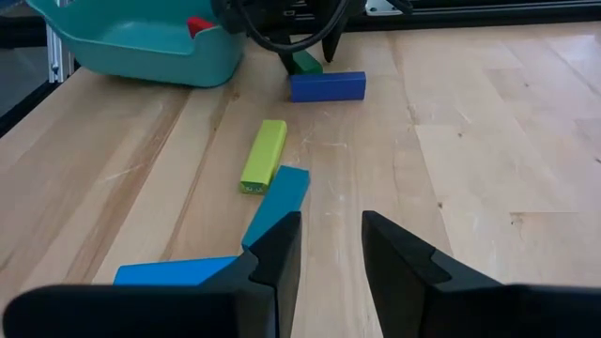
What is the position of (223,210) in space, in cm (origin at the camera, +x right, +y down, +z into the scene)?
(-6.0, 3.0, 23.1)

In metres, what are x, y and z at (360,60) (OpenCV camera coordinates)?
(0.071, -0.135, 0.374)

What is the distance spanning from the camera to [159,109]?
33.1 cm

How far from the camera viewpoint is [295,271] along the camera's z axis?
0.287 ft

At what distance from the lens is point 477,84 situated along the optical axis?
32.1 centimetres

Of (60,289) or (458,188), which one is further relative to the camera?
(458,188)

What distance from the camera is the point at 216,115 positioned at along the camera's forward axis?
0.316 meters

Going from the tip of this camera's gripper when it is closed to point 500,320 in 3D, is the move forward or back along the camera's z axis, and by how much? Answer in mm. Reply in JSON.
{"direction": "back", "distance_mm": 69}

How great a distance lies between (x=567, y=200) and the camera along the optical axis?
0.707 ft

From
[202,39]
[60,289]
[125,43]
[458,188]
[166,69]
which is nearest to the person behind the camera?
[60,289]

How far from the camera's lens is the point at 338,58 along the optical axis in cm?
38.2

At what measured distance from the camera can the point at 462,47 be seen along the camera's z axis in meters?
0.380

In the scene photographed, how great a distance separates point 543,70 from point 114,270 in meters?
0.447

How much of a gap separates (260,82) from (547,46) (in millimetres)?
349

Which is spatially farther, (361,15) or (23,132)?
(361,15)

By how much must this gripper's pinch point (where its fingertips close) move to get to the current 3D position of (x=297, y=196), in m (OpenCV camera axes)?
(-0.014, 0.000, 0.111)

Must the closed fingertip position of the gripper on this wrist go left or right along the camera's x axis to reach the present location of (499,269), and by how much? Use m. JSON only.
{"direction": "right", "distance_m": 0.110}

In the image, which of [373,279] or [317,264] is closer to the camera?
[373,279]

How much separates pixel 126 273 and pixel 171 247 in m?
0.034

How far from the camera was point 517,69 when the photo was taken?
337 mm

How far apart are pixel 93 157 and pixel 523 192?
0.365m

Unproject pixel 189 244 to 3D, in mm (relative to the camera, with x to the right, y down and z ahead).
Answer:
(-79, 51, 213)

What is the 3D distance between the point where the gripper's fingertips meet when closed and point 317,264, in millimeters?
97

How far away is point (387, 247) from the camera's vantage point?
7.9cm

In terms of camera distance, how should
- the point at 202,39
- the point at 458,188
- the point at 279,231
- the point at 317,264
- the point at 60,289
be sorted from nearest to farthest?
the point at 60,289
the point at 279,231
the point at 317,264
the point at 458,188
the point at 202,39

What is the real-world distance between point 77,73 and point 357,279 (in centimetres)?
44.6

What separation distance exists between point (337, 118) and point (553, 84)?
0.751 feet
